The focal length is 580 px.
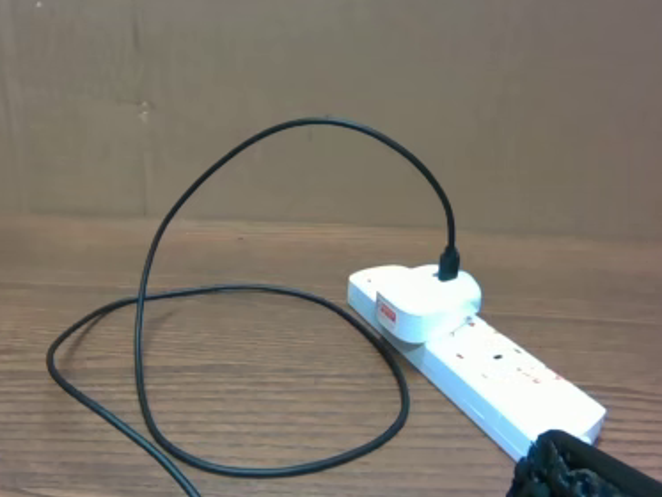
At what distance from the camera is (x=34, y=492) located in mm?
288

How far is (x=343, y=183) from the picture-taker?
2.013 feet

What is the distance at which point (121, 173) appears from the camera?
1.966 feet

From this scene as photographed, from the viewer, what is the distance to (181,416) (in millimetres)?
350

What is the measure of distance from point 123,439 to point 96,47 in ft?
1.30

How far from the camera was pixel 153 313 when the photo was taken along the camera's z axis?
1.478 ft

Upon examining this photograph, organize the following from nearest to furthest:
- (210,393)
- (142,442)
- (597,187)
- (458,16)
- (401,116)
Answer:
(142,442) → (210,393) → (458,16) → (401,116) → (597,187)

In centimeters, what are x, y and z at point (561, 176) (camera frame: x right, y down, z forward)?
(23.0, -7.3, 61.8)

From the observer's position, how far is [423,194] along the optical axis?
24.48 inches

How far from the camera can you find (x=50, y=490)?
290 millimetres

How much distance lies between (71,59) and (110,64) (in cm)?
4.1

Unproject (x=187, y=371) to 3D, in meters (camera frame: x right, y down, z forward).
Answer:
(-0.100, 0.085, 0.388)

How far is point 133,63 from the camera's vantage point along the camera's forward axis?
1.810ft

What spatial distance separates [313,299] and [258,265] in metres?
0.08

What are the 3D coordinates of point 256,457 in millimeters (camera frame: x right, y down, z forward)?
(-43, 120, 327)

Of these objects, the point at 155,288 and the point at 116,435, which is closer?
the point at 116,435

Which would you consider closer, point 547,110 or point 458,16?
point 458,16

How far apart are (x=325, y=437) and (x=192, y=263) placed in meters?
0.24

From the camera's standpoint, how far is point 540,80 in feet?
1.89

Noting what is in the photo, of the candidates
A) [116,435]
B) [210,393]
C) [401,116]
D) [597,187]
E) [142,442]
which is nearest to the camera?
[142,442]

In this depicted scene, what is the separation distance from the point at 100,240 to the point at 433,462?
1.279 feet

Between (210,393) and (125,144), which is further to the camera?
(125,144)

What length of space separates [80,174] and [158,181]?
8.7 cm
